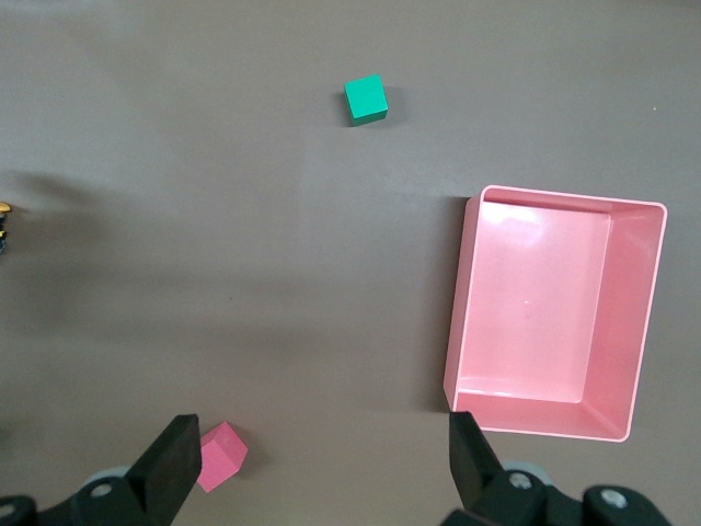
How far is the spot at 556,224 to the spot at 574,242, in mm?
About 40 millimeters, straight-line.
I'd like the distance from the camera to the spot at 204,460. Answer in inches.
It's roughly 23.4 inches from the lens.
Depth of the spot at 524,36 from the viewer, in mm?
I'd estimate 603 millimeters.
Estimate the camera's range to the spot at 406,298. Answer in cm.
About 64.6 centimeters from the camera.
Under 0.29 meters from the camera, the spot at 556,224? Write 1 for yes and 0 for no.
0
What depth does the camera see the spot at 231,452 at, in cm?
Approximately 61.3 centimeters.
